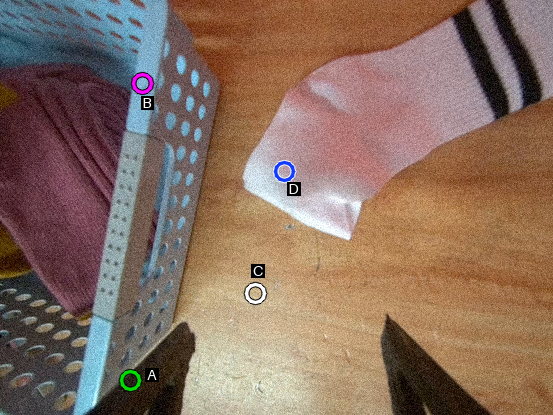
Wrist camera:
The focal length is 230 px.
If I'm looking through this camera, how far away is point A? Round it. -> 3 inches
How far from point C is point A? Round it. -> 5 inches
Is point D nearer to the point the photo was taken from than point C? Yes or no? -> yes
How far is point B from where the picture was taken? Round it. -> 4 inches
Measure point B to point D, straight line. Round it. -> 3 inches
